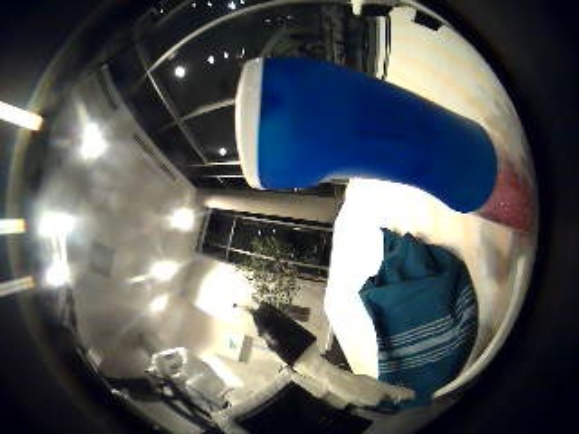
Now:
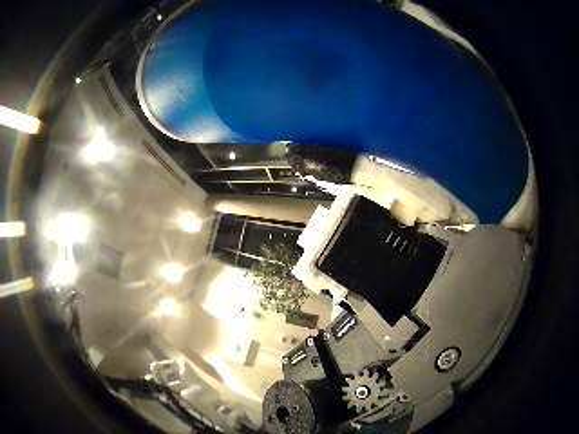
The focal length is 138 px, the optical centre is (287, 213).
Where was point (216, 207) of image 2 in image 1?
[206, 202]
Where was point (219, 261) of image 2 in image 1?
[210, 257]
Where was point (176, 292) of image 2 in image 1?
[168, 289]
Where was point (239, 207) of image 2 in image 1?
[228, 201]
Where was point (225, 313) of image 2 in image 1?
[217, 309]
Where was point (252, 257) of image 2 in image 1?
[242, 252]
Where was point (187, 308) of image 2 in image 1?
[179, 305]
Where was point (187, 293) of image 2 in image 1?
[179, 290]
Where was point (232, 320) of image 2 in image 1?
[225, 316]
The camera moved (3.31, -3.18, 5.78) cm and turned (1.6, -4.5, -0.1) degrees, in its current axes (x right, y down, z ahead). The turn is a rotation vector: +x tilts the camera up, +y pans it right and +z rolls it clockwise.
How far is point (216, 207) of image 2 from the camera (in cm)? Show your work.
Match in image 1: (206, 202)
Lens distortion: too large to triangulate
Estimated depth ≈ 367.0 cm
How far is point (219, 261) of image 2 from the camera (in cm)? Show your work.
Match in image 1: (210, 257)
Lens distortion: too large to triangulate
Estimated depth ≈ 379.4 cm
